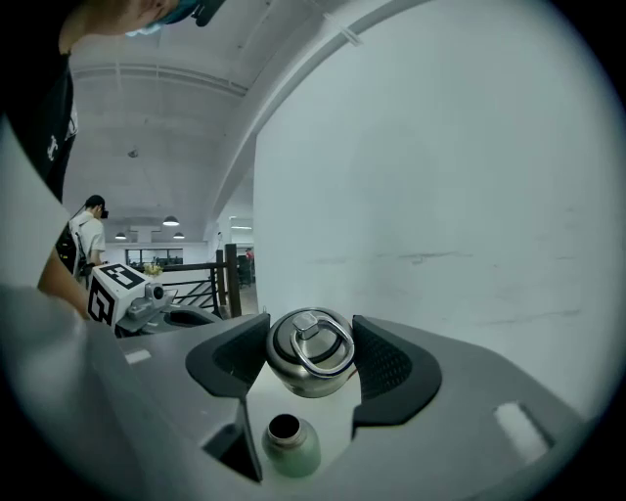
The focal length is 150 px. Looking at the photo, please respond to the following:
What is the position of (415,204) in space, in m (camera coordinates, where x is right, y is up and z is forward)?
(0.233, 0.097, 0.294)

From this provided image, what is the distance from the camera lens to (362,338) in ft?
0.246

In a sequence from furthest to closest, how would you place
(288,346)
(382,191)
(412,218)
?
(382,191) > (412,218) > (288,346)

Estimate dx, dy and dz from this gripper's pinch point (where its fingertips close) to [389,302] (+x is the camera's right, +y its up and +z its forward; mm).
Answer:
(201, -92, 234)

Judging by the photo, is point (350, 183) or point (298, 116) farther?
point (298, 116)

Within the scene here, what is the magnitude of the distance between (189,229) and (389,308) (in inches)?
243.83

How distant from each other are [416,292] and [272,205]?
0.755 meters

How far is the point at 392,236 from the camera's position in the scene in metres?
0.338

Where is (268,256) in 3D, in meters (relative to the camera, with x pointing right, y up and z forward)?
(-0.259, -0.061, 0.824)

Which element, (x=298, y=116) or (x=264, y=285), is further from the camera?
(x=264, y=285)

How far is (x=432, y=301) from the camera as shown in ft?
0.869

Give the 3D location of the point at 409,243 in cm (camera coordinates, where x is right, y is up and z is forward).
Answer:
(22.2, 0.7, 30.9)

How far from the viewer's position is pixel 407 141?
11.33 inches

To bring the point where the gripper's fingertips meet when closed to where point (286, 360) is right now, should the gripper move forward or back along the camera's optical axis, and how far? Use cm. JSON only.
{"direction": "back", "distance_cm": 3.7}

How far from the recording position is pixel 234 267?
193.2 cm

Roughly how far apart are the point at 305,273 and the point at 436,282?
43.8 cm

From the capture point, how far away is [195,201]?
3597 mm

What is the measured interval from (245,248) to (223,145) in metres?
3.224

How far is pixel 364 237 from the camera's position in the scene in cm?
39.6

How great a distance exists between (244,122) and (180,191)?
329.7 centimetres

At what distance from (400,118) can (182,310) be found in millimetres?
617

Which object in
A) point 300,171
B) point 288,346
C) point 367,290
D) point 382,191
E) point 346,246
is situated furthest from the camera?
point 300,171

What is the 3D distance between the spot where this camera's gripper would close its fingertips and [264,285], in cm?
84.7

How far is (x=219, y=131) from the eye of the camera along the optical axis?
2.167 m

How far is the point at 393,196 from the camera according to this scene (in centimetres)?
33.1

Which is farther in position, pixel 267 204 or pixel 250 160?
pixel 250 160

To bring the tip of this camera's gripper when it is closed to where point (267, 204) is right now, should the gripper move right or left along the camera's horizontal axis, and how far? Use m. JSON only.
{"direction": "left", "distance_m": 0.265}
